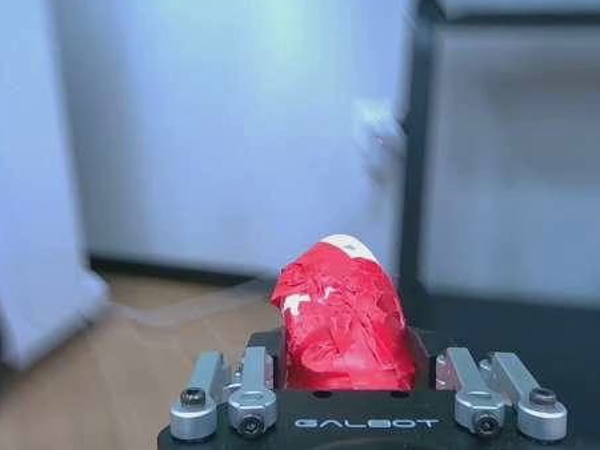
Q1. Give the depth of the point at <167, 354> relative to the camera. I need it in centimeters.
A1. 98.5 centimeters

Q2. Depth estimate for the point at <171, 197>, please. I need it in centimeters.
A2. 119.7 centimeters

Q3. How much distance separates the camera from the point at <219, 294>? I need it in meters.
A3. 1.211 meters

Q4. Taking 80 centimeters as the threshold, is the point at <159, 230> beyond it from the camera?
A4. Yes

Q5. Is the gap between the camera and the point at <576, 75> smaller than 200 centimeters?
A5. Yes

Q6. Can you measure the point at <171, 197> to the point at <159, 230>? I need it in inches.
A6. 3.7 inches

